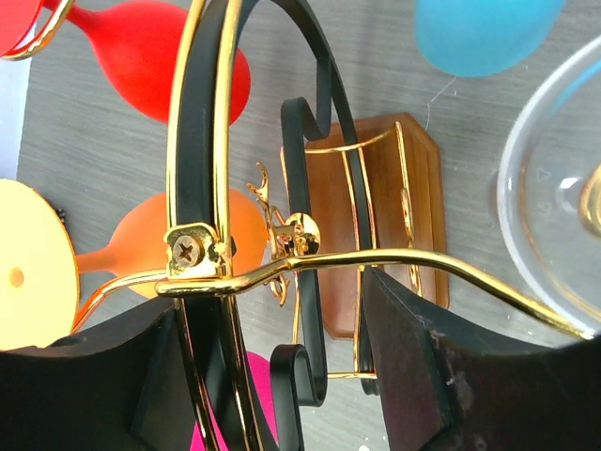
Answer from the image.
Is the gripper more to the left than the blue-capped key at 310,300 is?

no blue-capped key in view

